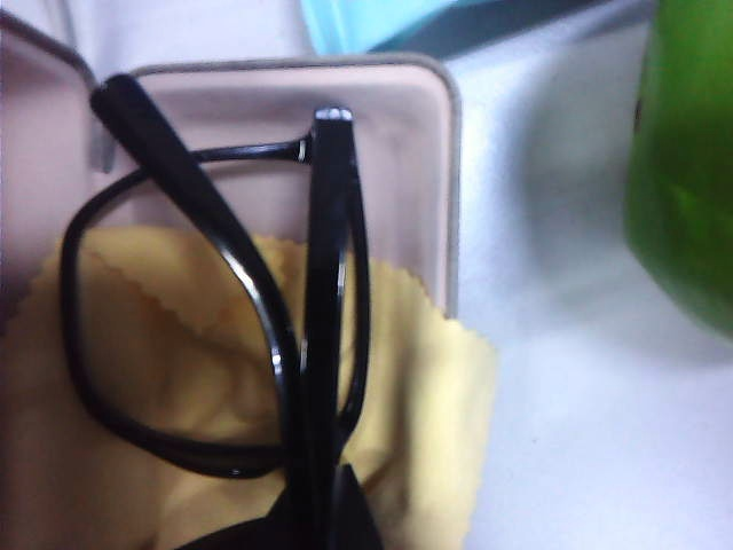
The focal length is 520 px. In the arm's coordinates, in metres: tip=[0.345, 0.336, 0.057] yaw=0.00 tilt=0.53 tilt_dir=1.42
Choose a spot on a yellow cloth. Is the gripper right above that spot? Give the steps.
Yellow cloth: pixel (447, 401)
Spot straight below the gripper: (324, 476)
Gap right in the image ≈ 0.025 m
Gap up in the image ≈ 0.010 m
Image right, in the arm's axes = (cos(yaw), sin(yaw)) = (cos(0.00), sin(0.00)) = (1.000, 0.000)
Image up, in the arm's axes = (-sin(yaw), cos(yaw)) = (0.000, 1.000)
Move = gap right * image right + gap up * image up = 0.025 * (1.000, 0.000) + 0.010 * (0.000, 1.000) = (0.025, 0.010) m
New position = tip + move = (0.345, 0.336) + (0.025, 0.010) = (0.370, 0.346) m
Length of the move = sqrt(0.025^2 + 0.010^2) = 0.027 m
Lined up (within 0.02 m)? 0.027 >= 0.02, so no
